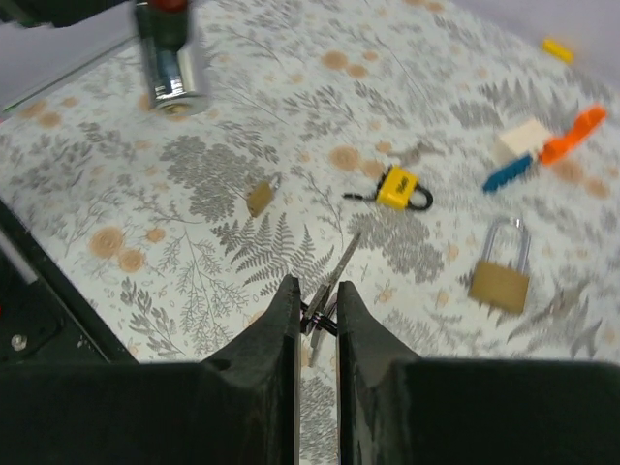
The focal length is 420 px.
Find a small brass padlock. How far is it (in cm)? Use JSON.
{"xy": [499, 286], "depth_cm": 45.0}
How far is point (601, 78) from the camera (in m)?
0.616
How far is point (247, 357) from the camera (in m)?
0.080
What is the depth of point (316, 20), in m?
0.664
